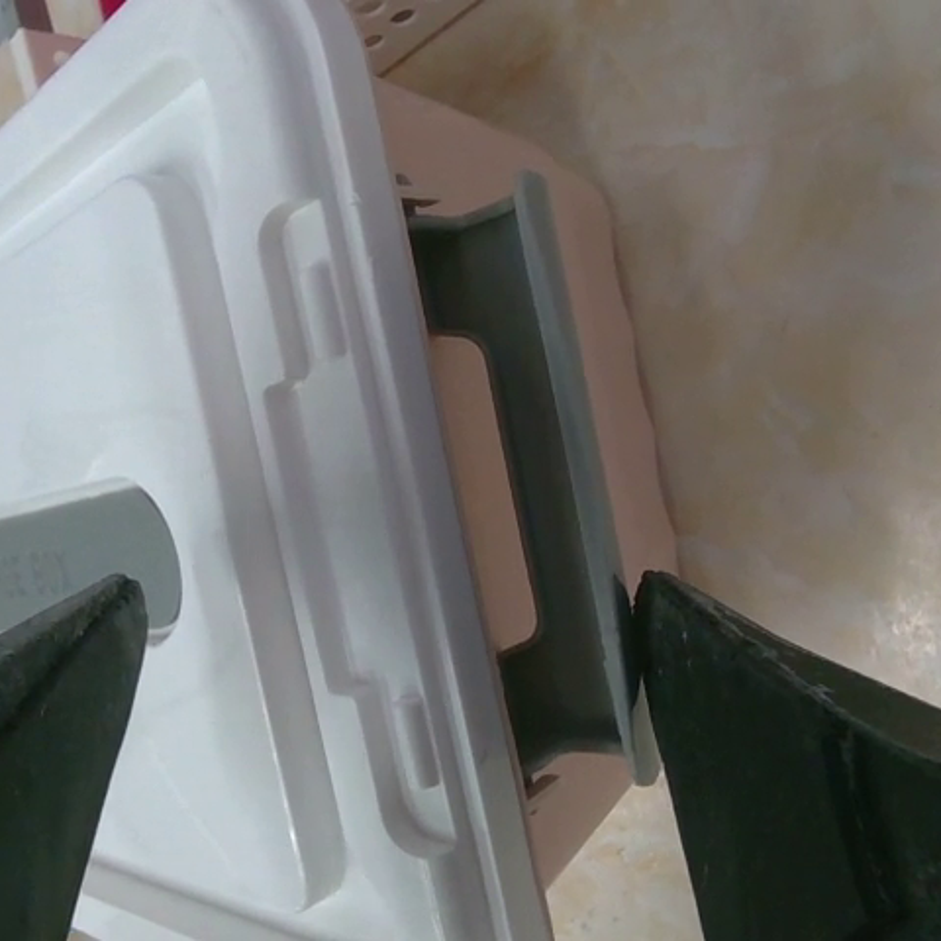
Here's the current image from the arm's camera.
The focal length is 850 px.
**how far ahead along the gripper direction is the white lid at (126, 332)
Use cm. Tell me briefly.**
Around 5.5 cm to go.

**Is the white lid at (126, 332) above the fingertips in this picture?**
Yes.

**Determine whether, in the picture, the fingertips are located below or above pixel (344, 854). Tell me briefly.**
The fingertips appear above pixel (344, 854) in the picture.

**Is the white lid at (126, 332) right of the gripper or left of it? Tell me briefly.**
The white lid at (126, 332)? left.

